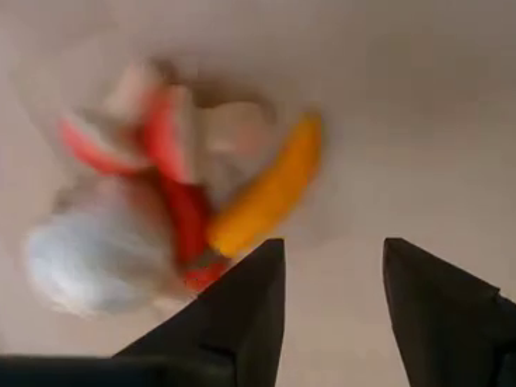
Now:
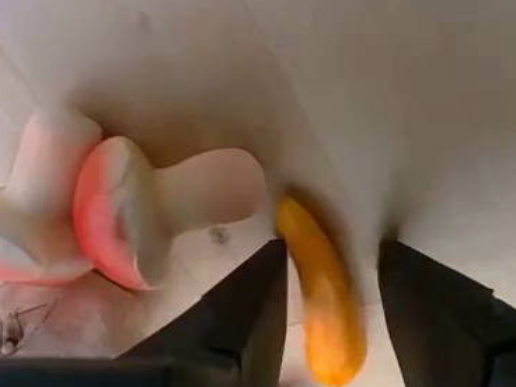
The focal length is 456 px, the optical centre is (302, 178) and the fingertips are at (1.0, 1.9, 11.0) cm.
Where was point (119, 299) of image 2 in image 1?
[166, 190]
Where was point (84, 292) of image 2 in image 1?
[144, 184]
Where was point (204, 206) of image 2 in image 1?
[227, 136]
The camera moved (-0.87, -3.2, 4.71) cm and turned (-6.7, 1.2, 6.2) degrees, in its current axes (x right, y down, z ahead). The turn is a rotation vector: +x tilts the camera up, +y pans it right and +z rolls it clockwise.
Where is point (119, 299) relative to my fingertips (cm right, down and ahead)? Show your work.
Match in image 1: (166, 190)
Lens distortion: small
Without the rotation = (166, 190) rotated by (6.7, -1.2, -6.2) degrees = (154, 152)
Disparity in y = 152 - 299 = -147 px
Pixels from centre = 152 - 178 = -26 px
Depth = (focal length * move down - pixels from centre * move ahead) / disparity = (456 * (-3.2) - (-26) * 4.71) / (-147) = (-1459.2 - (-122.46)) / (-147) = -1336.74 / (-147) = 9.1 cm
Right of the camera = (x - centre x) * depth / focal length = (119 - 302) * 9.1 / 456 = -3.7 cm
Down from the camera = (y - centre y) * depth / focal length = (299 - 178) * 9.1 / 456 = 2.4 cm
From the fingertips = (right, down, depth) - fingertips = (-3.7, 2.4, 9.1) - (1.0, 1.9, 11.0) = (-4.7, 0.5, -1.9) cm
Between the fingers? maybe
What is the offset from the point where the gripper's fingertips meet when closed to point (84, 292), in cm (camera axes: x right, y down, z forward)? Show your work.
Match in image 1: (144, 184)
Lens distortion: small
Without the rotation = (144, 184) rotated by (6.7, -1.2, -6.2) degrees = (131, 148)
Disparity in y = 148 - 292 = -144 px
Pixels from centre = 148 - 178 = -30 px
Depth = (focal length * move down - pixels from centre * move ahead) / disparity = (456 * (-3.2) - (-30) * 4.71) / (-144) = (-1459.2 - (-141.3)) / (-144) = -1317.9 / (-144) = 9.2 cm
Right of the camera = (x - centre x) * depth / focal length = (84 - 302) * 9.2 / 456 = -4.4 cm
Down from the camera = (y - centre y) * depth / focal length = (292 - 178) * 9.2 / 456 = 2.3 cm
From the fingertips = (right, down, depth) - fingertips = (-4.4, 2.3, 9.2) - (1.0, 1.9, 11.0) = (-5.4, 0.4, -1.8) cm
Between the fingers? no
